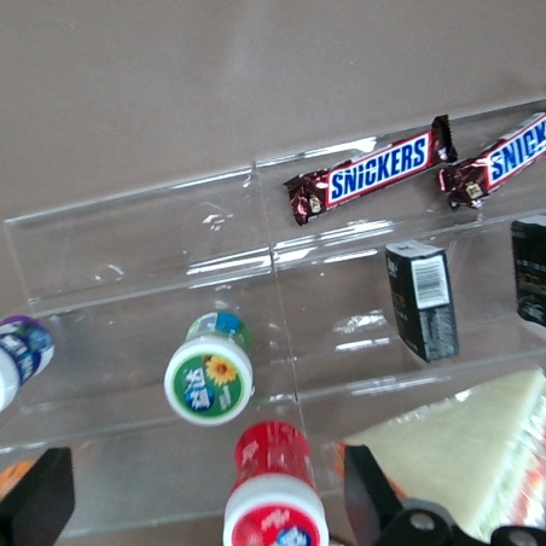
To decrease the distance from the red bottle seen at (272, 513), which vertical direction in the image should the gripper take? down
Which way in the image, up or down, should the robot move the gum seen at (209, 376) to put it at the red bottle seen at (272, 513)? down
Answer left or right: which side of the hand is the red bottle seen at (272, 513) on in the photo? right
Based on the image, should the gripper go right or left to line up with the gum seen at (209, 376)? left
